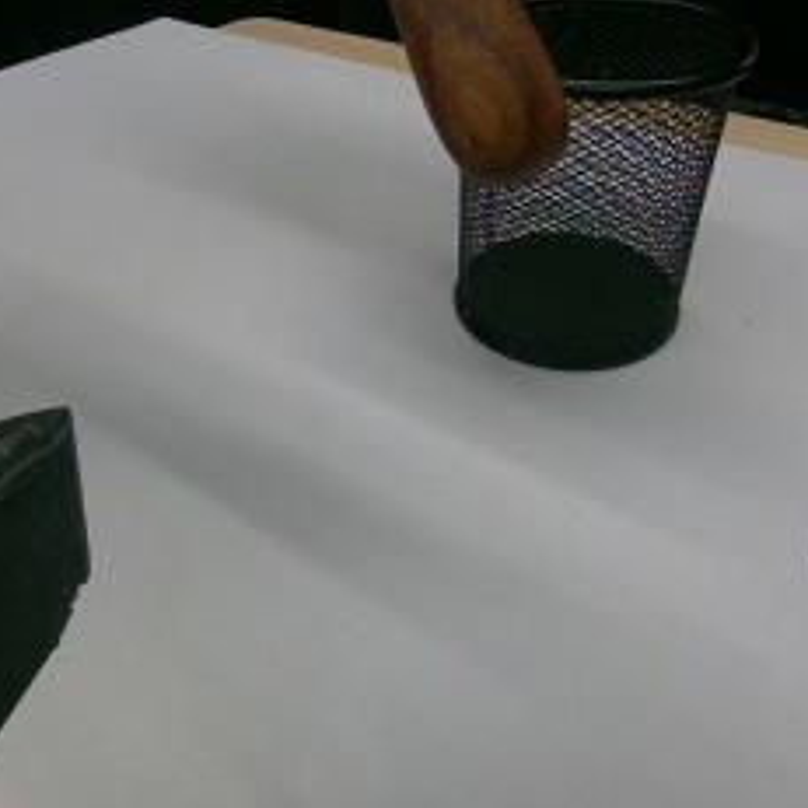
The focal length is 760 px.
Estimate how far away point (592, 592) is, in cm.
19.3
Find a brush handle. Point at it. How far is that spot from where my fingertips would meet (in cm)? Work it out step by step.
Where the fingertips would meet: at (440, 431), depth ≈ 11.2 cm
Brush handle: at (477, 54), depth ≈ 15.6 cm
Forward = object depth - fingertip depth = 15.6 - 11.2 = 4.4 cm
Right of the fingertips ≈ 1.1 cm
Down from the fingertips ≈ -7.5 cm
Distance = √(forward² + right² + down²) = √(4.4² + 1.1² + (-7.5)²) = 8.8 cm
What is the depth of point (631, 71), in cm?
24.9
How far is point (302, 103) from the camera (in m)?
0.450
